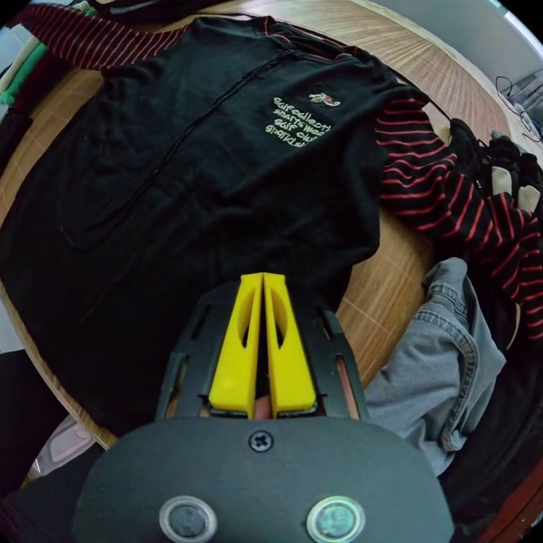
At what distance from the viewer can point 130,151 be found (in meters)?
0.15

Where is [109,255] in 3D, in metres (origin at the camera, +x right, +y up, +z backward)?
(-0.134, 0.016, -0.138)

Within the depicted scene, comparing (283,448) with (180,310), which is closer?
(283,448)

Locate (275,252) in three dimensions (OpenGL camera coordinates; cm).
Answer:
(0.3, 1.4, -14.5)

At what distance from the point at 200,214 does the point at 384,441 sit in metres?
0.16

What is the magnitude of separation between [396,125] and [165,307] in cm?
28.7

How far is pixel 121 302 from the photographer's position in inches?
5.27

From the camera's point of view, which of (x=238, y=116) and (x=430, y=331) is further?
(x=238, y=116)

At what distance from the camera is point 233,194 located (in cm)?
14.8

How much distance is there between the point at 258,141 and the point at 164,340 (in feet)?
0.58

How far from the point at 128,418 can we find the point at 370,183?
28.3 cm

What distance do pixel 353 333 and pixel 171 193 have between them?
0.597 ft

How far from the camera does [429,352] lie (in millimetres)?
116

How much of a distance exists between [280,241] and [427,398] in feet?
0.55

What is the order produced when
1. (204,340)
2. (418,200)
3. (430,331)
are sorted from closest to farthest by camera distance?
(204,340) → (430,331) → (418,200)

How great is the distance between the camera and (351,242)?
14.4cm

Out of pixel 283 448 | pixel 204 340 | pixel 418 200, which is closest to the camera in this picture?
pixel 283 448

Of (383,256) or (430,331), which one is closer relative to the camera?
(430,331)

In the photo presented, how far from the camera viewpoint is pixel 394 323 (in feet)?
0.49

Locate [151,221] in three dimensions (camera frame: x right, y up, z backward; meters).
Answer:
(-0.095, 0.041, -0.144)

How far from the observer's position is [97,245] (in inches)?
5.43

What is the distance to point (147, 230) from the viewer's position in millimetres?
143

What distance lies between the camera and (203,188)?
0.488ft
